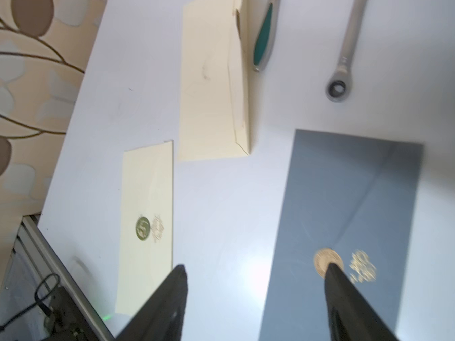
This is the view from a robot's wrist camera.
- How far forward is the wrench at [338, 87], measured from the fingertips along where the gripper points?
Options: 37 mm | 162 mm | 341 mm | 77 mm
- 162 mm
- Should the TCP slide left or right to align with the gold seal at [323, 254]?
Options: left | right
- right
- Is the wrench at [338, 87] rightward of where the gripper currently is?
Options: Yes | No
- Yes
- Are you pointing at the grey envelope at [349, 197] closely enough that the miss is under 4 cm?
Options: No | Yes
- No
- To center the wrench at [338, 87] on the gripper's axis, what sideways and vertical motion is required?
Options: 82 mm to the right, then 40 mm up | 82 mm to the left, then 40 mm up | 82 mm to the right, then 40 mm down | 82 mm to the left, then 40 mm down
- 82 mm to the right, then 40 mm up
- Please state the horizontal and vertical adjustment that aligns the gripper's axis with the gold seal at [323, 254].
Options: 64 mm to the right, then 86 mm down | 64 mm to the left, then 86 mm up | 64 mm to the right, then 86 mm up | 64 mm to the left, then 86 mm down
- 64 mm to the right, then 86 mm down
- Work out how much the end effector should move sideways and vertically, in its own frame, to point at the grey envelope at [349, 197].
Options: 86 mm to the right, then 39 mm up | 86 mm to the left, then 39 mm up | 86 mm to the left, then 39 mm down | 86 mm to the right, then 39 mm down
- 86 mm to the right, then 39 mm down
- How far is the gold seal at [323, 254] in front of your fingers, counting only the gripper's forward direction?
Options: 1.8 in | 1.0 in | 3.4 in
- 3.4 in
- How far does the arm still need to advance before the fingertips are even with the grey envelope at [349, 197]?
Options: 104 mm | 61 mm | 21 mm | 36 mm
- 104 mm
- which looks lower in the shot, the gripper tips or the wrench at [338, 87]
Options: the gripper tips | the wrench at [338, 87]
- the gripper tips
